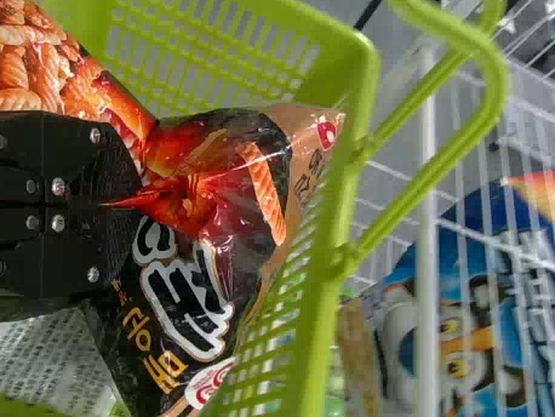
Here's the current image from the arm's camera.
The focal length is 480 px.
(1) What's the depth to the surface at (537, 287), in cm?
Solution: ~39.2 cm
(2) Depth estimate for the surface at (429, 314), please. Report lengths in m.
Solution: ~0.271 m
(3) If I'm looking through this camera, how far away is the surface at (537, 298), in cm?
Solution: ~39.0 cm
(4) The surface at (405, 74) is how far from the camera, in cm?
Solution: ~41.4 cm
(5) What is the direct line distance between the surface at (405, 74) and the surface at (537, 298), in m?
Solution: ~0.223 m
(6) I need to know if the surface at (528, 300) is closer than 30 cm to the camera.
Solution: nope
